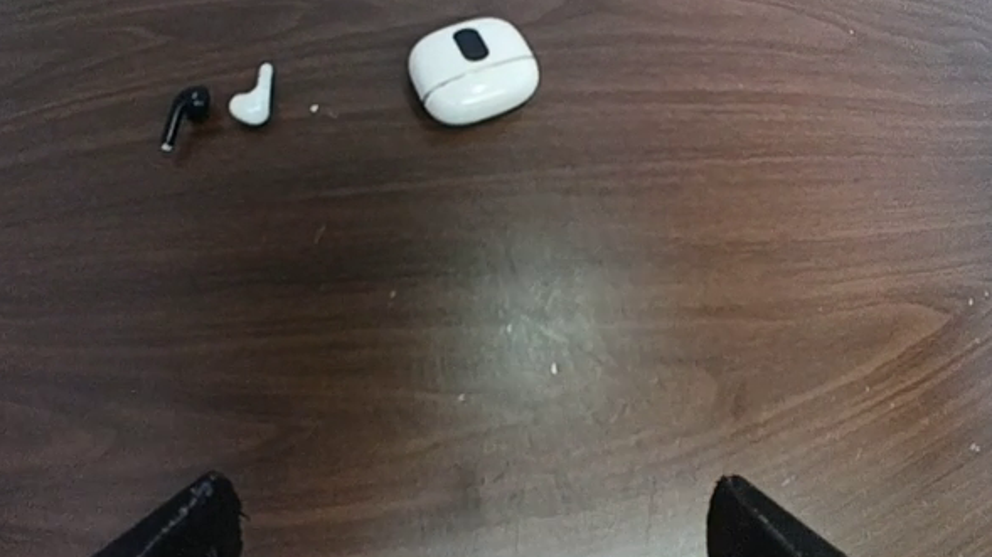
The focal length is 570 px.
[request] Should the camera pan left to bring the black earbud at pixel (192, 100) to the centre of the shot?
Options: no | yes
[reply] yes
[request] To push the black earbud at pixel (192, 100) aside, should the gripper travel along the right or left part of the frame?
Options: right | left
[reply] left
[request] Turn this photo upside down. Is the white earbud at pixel (253, 105) then to the right or left of the gripper?
Options: right | left
[reply] right
